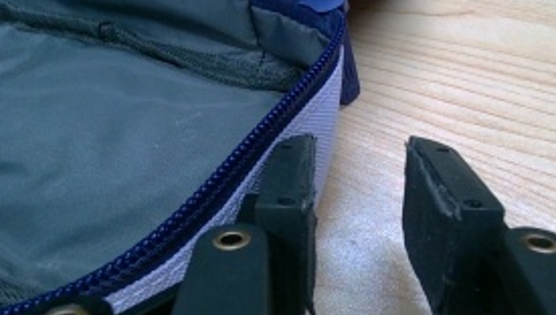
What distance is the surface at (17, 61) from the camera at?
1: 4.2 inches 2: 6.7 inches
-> 2
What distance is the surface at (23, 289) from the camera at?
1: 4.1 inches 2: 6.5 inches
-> 1
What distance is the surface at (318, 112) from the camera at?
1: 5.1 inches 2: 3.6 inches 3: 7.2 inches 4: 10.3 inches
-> 2
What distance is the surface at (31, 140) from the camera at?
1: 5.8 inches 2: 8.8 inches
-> 1
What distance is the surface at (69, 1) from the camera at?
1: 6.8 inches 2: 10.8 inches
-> 1
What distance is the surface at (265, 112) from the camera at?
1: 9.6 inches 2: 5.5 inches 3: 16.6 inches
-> 2
